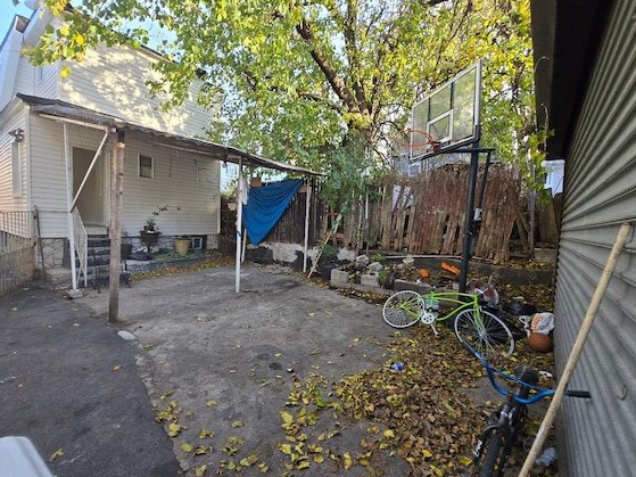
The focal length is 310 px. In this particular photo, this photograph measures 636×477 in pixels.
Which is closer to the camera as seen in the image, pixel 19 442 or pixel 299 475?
pixel 19 442

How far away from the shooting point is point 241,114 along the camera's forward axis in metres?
11.5

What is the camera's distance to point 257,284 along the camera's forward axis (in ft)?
24.0

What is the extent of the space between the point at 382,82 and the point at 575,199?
7.87 meters

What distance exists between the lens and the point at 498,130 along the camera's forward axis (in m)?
8.85

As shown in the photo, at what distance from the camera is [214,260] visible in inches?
394

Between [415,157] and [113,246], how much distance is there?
512cm

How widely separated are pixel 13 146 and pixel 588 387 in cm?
1157

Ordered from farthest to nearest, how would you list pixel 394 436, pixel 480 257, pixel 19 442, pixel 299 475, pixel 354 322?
pixel 480 257 → pixel 354 322 → pixel 394 436 → pixel 299 475 → pixel 19 442

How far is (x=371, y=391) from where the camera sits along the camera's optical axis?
306 centimetres

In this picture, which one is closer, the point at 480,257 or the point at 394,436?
the point at 394,436

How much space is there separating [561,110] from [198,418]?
4.97 m

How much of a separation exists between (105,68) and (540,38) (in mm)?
10365

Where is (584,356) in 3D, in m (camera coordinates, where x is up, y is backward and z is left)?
(-0.69, -1.84, -1.55)

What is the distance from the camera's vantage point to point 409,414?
2.70 meters

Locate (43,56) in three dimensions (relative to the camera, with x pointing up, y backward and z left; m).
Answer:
(2.94, -4.78, 4.44)

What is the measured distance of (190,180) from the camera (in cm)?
1015

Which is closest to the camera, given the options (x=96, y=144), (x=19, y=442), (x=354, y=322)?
(x=19, y=442)

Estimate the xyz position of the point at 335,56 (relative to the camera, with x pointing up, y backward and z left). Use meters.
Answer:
(5.62, -9.46, -0.50)

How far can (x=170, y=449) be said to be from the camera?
225 cm

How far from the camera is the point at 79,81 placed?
7.83 meters

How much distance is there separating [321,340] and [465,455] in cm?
225

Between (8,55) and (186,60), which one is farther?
(8,55)
